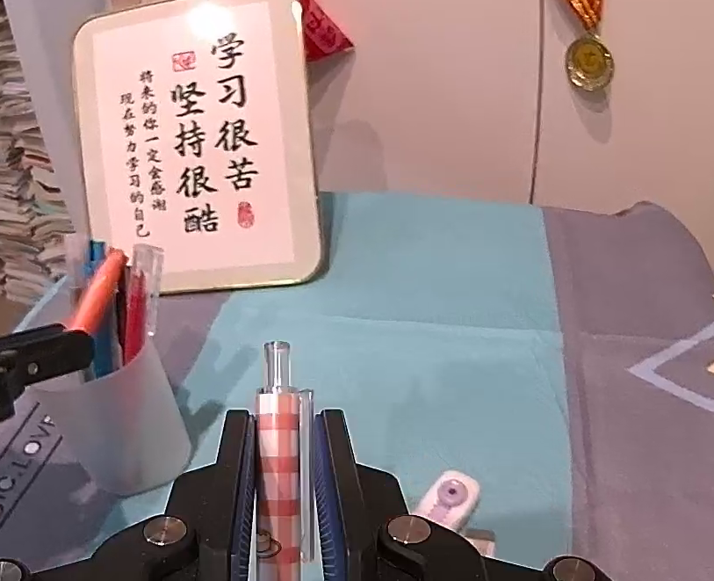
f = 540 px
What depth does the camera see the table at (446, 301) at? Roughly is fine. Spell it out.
forty centimetres

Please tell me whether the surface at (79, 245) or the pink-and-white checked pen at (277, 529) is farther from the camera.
the surface at (79, 245)

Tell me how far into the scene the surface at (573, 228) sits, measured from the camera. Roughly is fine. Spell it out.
forty-seven centimetres

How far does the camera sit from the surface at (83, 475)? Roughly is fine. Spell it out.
twenty-nine centimetres

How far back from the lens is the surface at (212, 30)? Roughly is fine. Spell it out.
thirty-eight centimetres

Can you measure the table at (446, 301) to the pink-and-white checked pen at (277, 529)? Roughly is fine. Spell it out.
thirty-one centimetres

